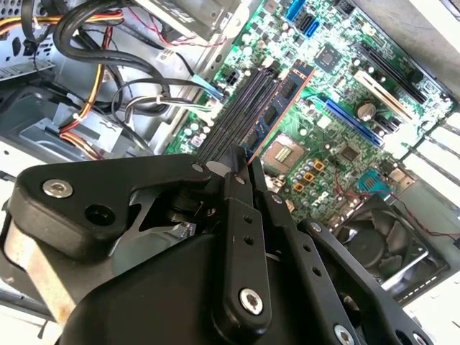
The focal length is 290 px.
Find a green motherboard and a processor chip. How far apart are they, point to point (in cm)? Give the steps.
Green motherboard: pixel (368, 104), depth: about 31.3 cm
Processor chip: pixel (284, 152), depth: about 34.3 cm
Difference across the image: about 10.1 cm
Depth difference = 34.3 - 31.3 = 3.0 cm
Total distance = sqrt(difference across the image^2 + depth difference^2) = sqrt(10.1^2 + 3.0^2) = 10.5 cm
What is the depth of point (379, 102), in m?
0.316
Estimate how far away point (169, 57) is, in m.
0.284
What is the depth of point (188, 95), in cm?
31.8
